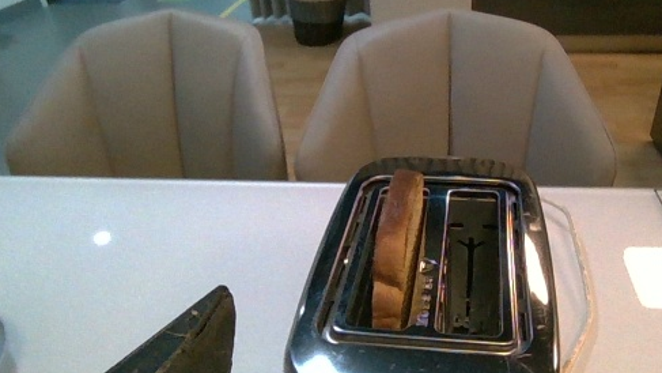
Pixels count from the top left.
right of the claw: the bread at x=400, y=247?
No
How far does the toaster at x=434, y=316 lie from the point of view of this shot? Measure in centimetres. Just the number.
30.2
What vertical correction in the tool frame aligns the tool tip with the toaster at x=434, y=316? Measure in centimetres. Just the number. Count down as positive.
14.4
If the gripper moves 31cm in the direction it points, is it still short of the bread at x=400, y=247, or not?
No
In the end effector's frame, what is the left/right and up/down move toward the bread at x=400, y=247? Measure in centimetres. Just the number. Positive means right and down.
-1.5, 11.5
